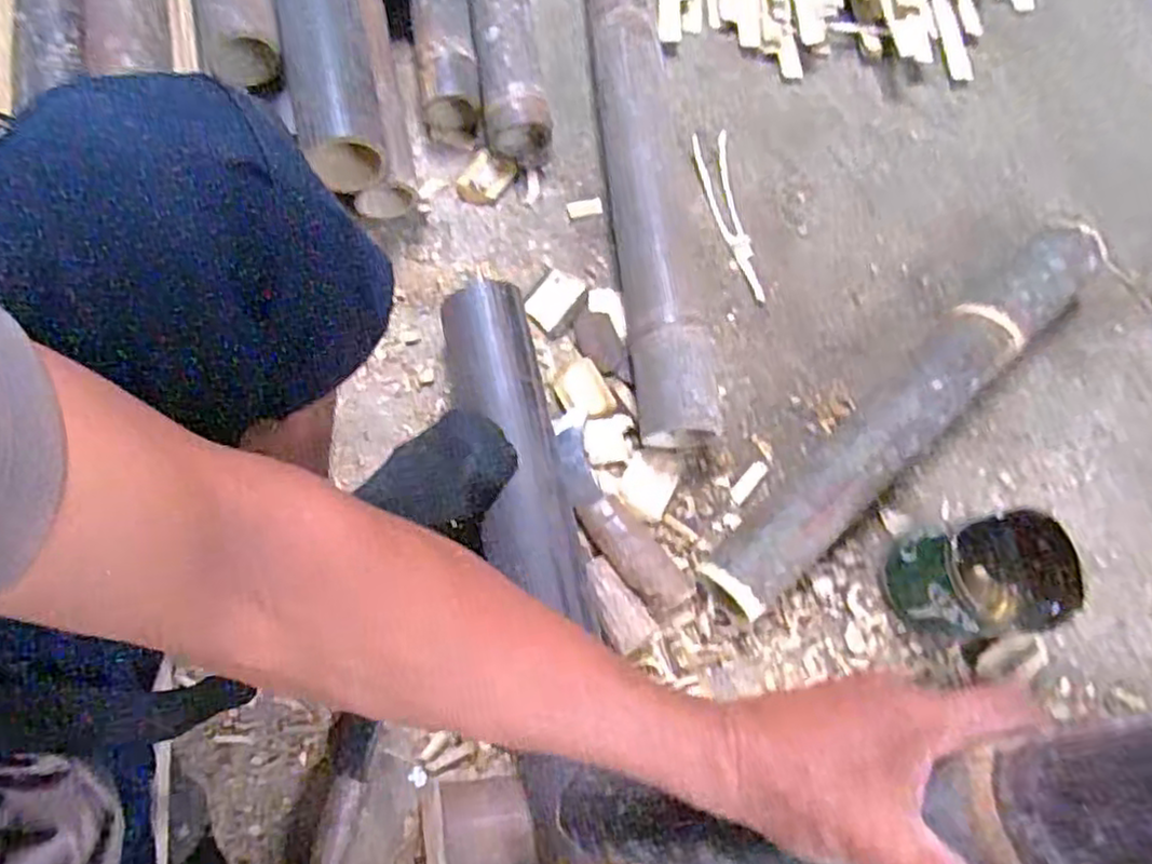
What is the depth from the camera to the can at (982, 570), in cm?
61.7
